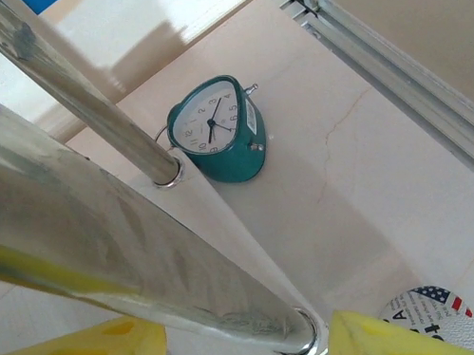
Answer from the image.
gripper approach distance the teal alarm clock @ x=217, y=124 = 249 mm
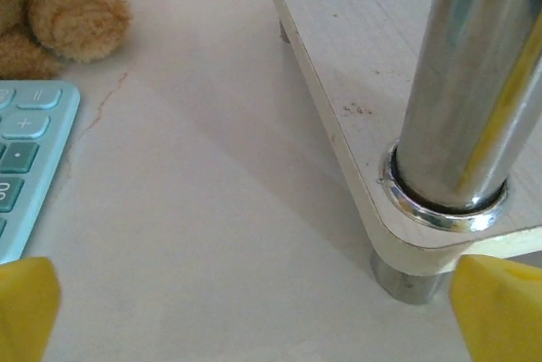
gripper approach distance the brown plush bear @ x=12, y=3 = 178 mm
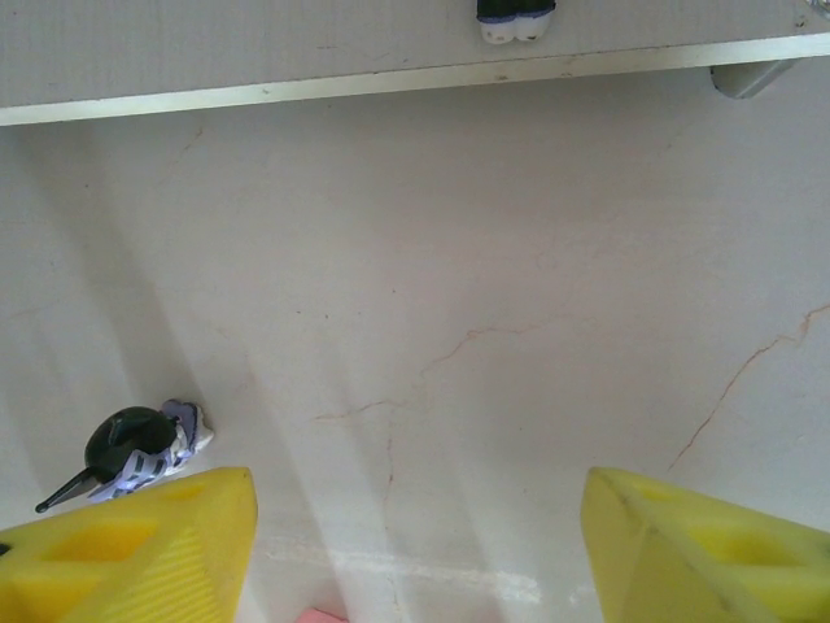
gripper approach distance the metal leg @ x=745, y=81 = 154 mm
